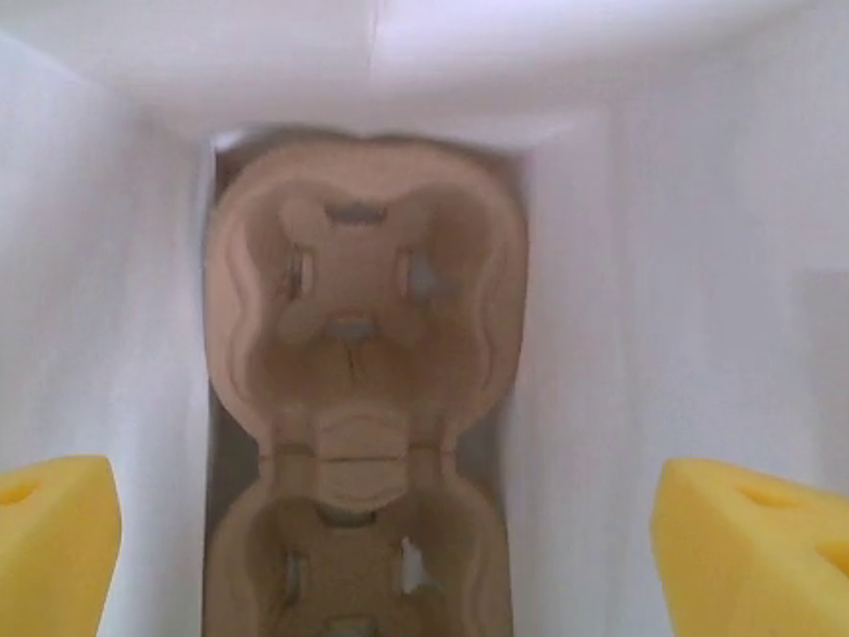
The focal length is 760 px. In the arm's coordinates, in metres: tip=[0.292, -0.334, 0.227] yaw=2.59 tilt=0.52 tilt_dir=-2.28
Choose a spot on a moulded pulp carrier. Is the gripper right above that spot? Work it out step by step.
Moulded pulp carrier: at (361, 307)
Going straight down, the gripper lands at: (345, 341)
Gap right in the image ~ 0.006 m
Gap up in the image ~ 0.012 m
Image right, in the arm's axes = (cos(yaw), sin(yaw)) = (cos(2.59), sin(2.59)) = (-0.852, 0.524)
Image up, in the arm's axes = (-sin(yaw), cos(yaw)) = (-0.524, -0.852)
Move = gap right * image right + gap up * image up = 0.006 * (-0.852, 0.524) + 0.012 * (-0.524, -0.852) = (-0.011, -0.007) m
Goal = tip + move = (0.292, -0.334) + (-0.011, -0.007) = (0.281, -0.341) m
Length of the move = sqrt((-0.011)**2 + (-0.007)**2) = 0.013 m
Lined up (within 0.02 m)? 0.013 < 0.02, so yes
